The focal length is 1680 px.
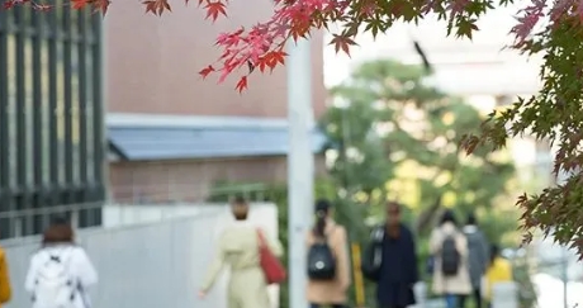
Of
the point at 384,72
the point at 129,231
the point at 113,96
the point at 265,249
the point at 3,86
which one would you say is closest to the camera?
the point at 265,249

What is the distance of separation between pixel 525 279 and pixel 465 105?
1246cm

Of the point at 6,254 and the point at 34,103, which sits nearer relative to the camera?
the point at 6,254

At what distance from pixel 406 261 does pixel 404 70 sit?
94.2 feet

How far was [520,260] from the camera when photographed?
3709 cm

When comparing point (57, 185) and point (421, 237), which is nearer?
point (57, 185)

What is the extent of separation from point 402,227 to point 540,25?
1017 cm

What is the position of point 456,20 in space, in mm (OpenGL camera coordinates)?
(565, 454, -5722)

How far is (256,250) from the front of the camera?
528 inches

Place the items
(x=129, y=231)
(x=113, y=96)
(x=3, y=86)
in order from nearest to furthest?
(x=129, y=231), (x=3, y=86), (x=113, y=96)

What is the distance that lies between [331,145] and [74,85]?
56.0 feet

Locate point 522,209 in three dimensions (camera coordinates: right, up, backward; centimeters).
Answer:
(89, -21, -642)

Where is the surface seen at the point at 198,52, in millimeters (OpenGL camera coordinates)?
(-1548, 1686, -27944)

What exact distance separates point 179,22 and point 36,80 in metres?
6.15

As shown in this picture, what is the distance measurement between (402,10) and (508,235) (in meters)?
43.1

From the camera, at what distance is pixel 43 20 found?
26.6m

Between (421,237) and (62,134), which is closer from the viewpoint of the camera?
(62,134)

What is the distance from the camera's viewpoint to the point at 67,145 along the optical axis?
92.0ft

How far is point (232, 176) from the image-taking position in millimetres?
42321

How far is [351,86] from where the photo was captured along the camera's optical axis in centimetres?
4444

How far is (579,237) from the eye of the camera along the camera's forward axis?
19.6 ft

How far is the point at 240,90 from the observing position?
5.64 metres

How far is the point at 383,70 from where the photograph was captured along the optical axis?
4454cm
